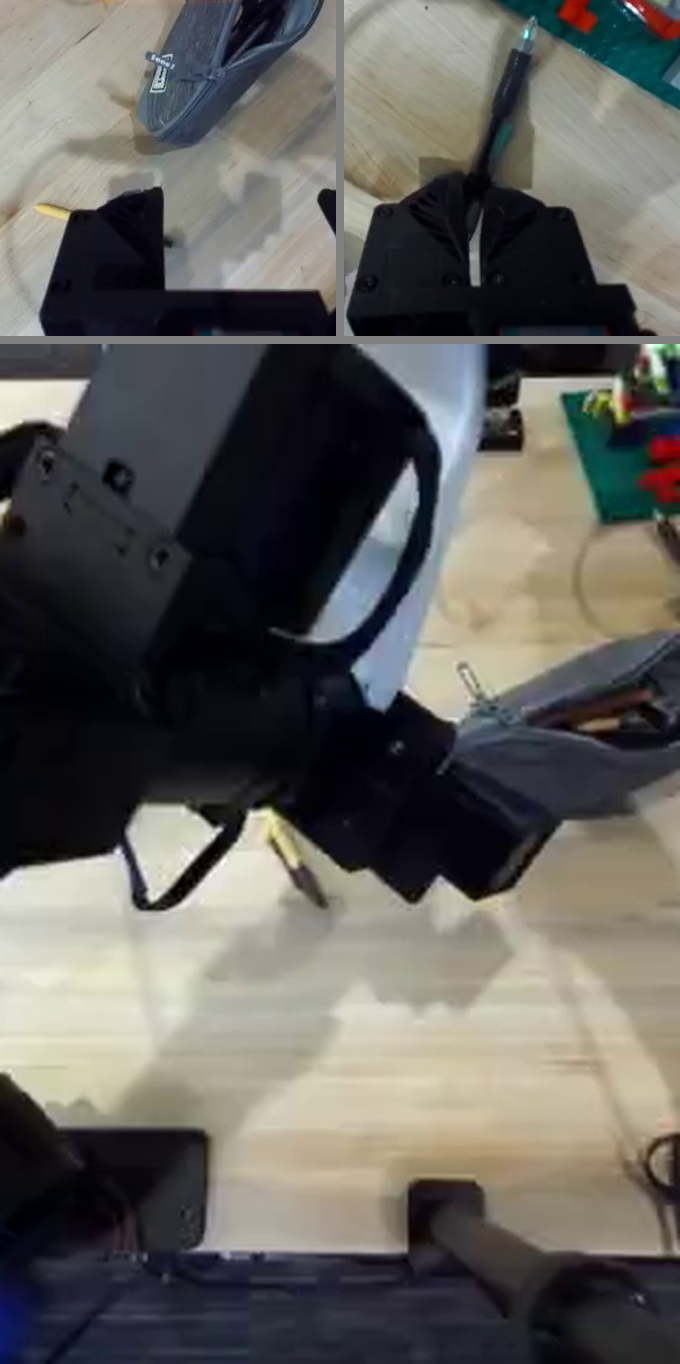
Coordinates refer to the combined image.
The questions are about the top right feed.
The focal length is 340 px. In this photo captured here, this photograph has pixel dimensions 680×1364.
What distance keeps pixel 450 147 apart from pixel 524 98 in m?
0.05

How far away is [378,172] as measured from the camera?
0.20 m

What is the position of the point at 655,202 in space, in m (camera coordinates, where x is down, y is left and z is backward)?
(0.022, -0.090, -0.227)

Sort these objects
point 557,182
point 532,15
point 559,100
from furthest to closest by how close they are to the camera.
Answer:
point 557,182 > point 559,100 > point 532,15

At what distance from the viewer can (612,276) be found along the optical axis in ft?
0.82

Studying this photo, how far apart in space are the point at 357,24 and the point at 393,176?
3.41 inches

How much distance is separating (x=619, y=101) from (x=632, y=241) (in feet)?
0.32

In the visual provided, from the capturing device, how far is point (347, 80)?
172 mm

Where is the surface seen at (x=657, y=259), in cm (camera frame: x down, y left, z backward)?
(6.2, -9.8, -24.7)

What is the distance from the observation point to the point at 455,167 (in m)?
0.20

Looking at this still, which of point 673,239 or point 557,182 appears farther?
point 673,239

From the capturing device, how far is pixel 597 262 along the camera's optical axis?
244mm

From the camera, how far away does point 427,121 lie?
0.19 m

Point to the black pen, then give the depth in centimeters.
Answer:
(502, 93), 19.4 centimeters

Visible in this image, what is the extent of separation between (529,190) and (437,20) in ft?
0.36

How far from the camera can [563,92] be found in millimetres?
189

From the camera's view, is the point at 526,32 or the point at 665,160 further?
the point at 665,160

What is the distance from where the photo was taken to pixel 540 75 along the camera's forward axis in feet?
0.60
